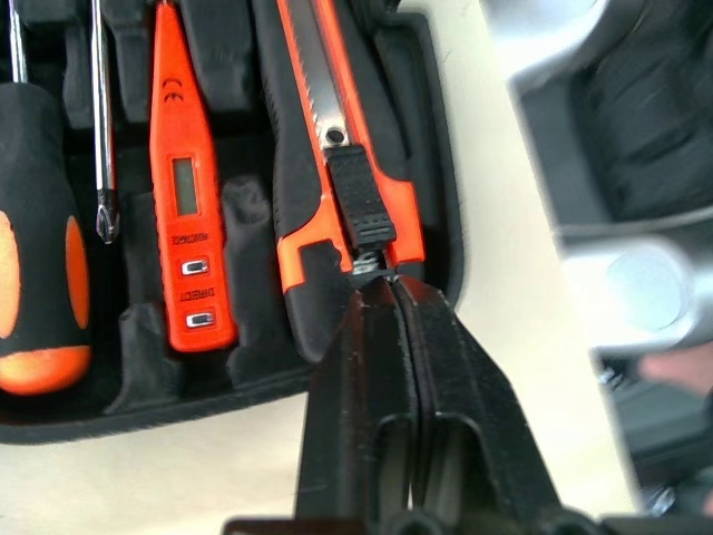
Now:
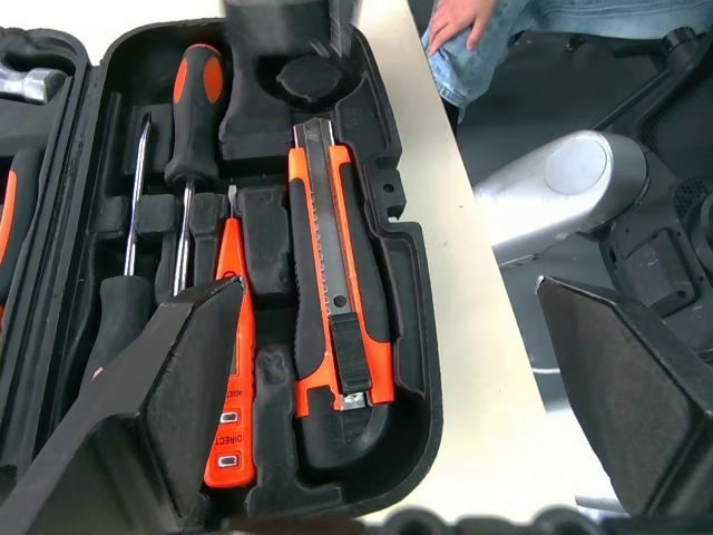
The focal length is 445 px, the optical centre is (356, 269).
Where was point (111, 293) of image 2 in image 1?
[1, 109]
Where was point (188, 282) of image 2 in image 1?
[114, 95]
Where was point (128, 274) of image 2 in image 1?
[20, 81]
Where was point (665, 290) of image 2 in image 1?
[650, 134]
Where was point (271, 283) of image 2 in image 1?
[232, 95]
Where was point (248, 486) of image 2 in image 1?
[230, 347]
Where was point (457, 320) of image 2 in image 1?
[463, 148]
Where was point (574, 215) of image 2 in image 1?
[565, 48]
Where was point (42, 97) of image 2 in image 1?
out of view
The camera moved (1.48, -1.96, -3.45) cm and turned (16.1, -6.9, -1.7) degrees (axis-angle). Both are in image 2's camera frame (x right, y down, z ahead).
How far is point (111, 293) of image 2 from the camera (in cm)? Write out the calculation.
Same point in image 1: (1, 109)
Lens distortion: small
With the camera's turn undone = (1, 109) rotated by (-16.1, 6.9, 1.7) degrees = (100, 239)
Disparity in y = 239 - 293 = -54 px
Pixels from centre = 239 - 269 = -30 px
Depth = (focal length * move down - pixels from centre * move ahead) / disparity = (445 * (-1.96) - (-30) * (-3.45)) / (-54) = (-872.2 - 103.5) / (-54) = -975.7 / (-54) = 18.1 cm
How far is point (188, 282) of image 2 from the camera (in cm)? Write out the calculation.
Same point in image 1: (114, 95)
Lens distortion: small
With the camera's turn undone = (114, 95) rotated by (-16.1, 6.9, 1.7) degrees = (195, 228)
Disparity in y = 228 - 282 = -54 px
Pixels from centre = 228 - 269 = -41 px
Depth = (focal length * move down - pixels from centre * move ahead) / disparity = (445 * (-1.96) - (-41) * (-3.45)) / (-54) = (-872.2 - 141.45) / (-54) = -1013.65 / (-54) = 18.8 cm
